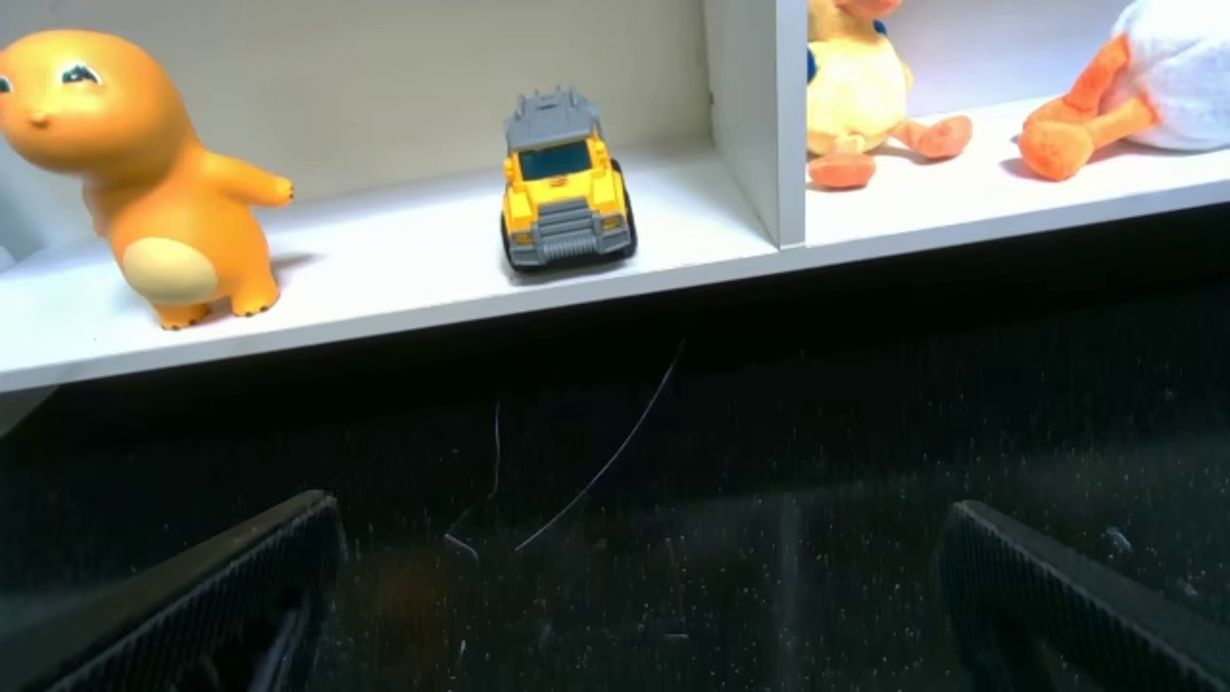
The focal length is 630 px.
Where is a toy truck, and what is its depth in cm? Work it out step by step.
Pixel: (564, 183)
Edge pixels: (503, 188), (619, 169)
Apparent span = √((619 - 503)² + (188 - 169)²) = 118 px
Physical span ≈ 5.6 cm
Distance from the camera = focal length × physical span / apparent span = 630 × 5.6 / 118 = 29.9 cm
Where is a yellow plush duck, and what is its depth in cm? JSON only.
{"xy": [856, 97], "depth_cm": 32.5}
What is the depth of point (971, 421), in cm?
31.0
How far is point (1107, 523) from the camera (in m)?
0.251
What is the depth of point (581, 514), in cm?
30.2
